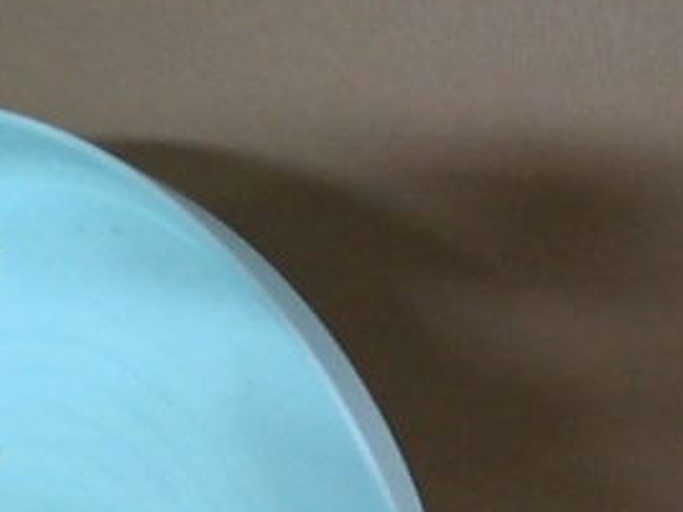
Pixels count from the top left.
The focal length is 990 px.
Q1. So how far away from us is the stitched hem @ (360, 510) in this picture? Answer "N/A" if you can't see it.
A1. N/A

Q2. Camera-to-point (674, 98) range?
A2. 21 cm

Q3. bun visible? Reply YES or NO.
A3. NO

